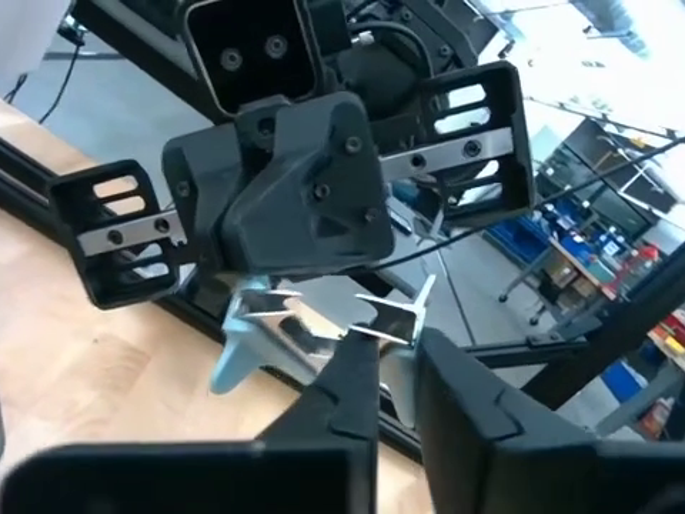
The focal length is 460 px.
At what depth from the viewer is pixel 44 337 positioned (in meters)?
0.36

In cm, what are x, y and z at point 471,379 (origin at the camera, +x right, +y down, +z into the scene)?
(2.2, 2.1, 7.8)

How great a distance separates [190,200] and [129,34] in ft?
2.30

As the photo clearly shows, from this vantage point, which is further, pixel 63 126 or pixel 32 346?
pixel 63 126

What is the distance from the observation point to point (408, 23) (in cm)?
23.4

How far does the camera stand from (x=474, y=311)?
171.52 inches

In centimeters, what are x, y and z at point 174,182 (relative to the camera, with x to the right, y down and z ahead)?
(-6.0, -2.7, 16.5)

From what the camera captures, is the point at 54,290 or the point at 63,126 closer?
the point at 54,290

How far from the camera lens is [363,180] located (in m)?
0.16

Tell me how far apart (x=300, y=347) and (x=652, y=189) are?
5385 millimetres

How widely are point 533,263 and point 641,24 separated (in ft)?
8.23

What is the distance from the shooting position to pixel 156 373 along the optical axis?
404 mm

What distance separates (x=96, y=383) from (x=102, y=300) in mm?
202

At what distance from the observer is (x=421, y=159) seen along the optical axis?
176 mm

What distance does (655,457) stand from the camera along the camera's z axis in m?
0.04

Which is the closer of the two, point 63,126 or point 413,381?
point 413,381

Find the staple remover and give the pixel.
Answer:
[316, 327]

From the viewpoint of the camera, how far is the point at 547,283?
5104 mm
